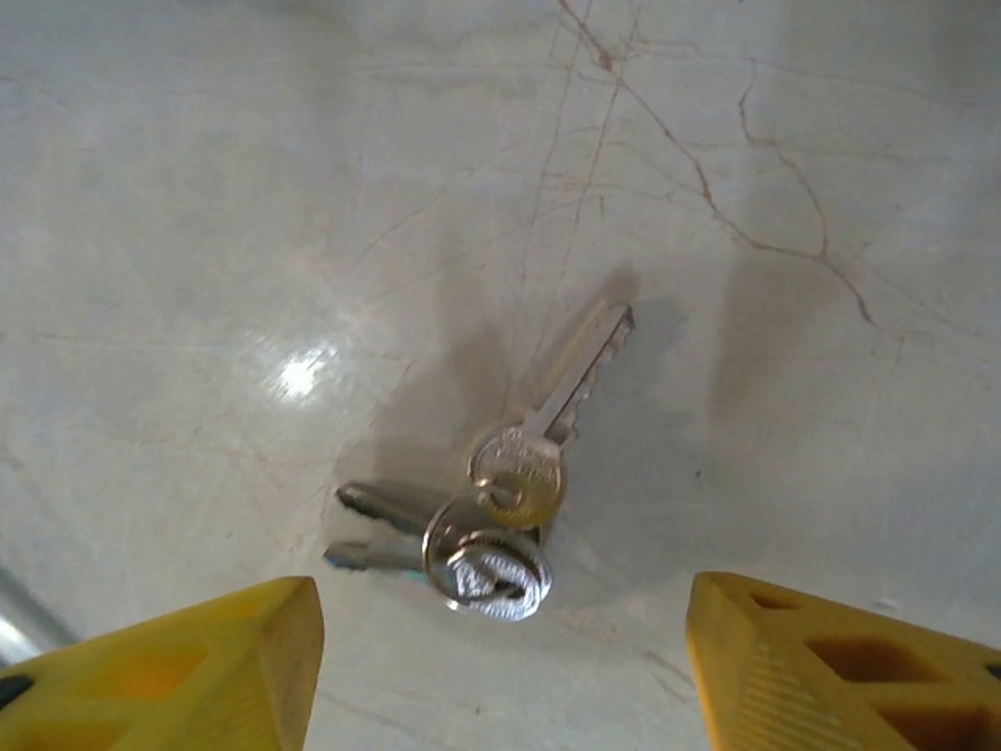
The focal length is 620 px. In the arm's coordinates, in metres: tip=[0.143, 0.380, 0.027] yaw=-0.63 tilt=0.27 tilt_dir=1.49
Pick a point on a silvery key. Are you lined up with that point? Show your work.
Silvery key: at (551, 410)
Where the gripper would land: (509, 580)
Offset right in the image ≈ 0.006 m
Offset up in the image ≈ 0.028 m
Image right, in the arm's axes = (cos(yaw), sin(yaw)) = (cos(-0.63), sin(-0.63)) = (0.808, -0.589)
Image up, in the arm's axes = (-sin(yaw), cos(yaw)) = (0.589, 0.808)
Move = offset right · image right + offset up · image up = 0.006 · (0.808, -0.589) + 0.028 · (0.589, 0.808) = (0.021, 0.019) m
Goal = tip + move = (0.143, 0.380) + (0.021, 0.019) = (0.164, 0.399) m
Distance to move = √(0.021² + 0.019²) = 0.028 m
Lined up (within 0.02 m)? 0.028 ≥ 0.02, so no
